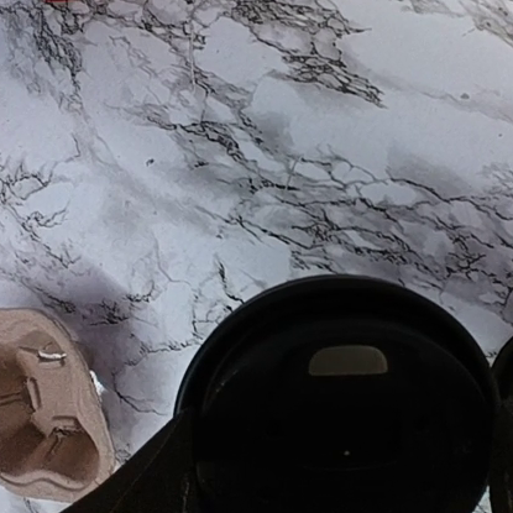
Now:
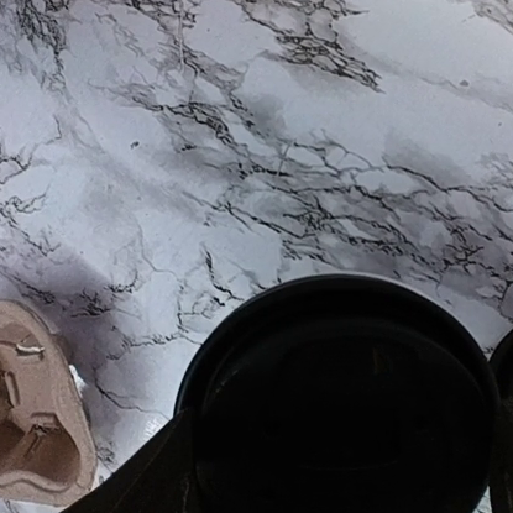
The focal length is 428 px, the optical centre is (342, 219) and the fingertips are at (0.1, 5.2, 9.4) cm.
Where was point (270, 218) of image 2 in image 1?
[279, 230]
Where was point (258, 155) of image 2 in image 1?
[268, 170]
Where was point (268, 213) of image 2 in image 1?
[278, 225]
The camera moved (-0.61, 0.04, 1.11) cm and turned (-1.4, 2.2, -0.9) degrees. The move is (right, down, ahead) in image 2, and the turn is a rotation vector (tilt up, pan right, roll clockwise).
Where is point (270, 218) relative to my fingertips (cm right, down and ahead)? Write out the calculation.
Match in image 1: (279, 230)
Lens distortion: small
Corrected for the turn = (279, 230) rotated by (1.4, -2.2, 0.9) degrees = (262, 218)
Parallax in x = 262 - 270 = -8 px, too small to triangulate
Depth by eye ≈ 22.3 cm
Right of the camera = (x - centre x) * depth / focal length = (270 - 342) * 22.3 / 428 = -3.8 cm
Down from the camera = (y - centre y) * depth / focal length = (218 - 219) * 22.3 / 428 = -0.1 cm
From the fingertips = (right, down, depth) - fingertips = (-3.8, -0.1, 22.3) - (0.1, 5.2, 9.4) = (-3.9, -5.3, 12.9) cm
Would the fingertips close on that exact spot? no
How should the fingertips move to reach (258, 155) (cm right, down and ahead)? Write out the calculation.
Match in image 1: (268, 170)
Lens distortion: small
Corrected for the turn = (268, 170) rotated by (1.4, -2.2, 0.9) degrees = (252, 158)
Parallax in x = 252 - 258 = -6 px, too small to triangulate
Depth by eye ≈ 22.7 cm
Right of the camera = (x - centre x) * depth / focal length = (258 - 342) * 22.7 / 428 = -4.5 cm
Down from the camera = (y - centre y) * depth / focal length = (155 - 219) * 22.7 / 428 = -3.4 cm
From the fingertips = (right, down, depth) - fingertips = (-4.5, -3.4, 22.7) - (0.1, 5.2, 9.4) = (-4.6, -8.6, 13.3) cm
Would the fingertips close on that exact spot? no
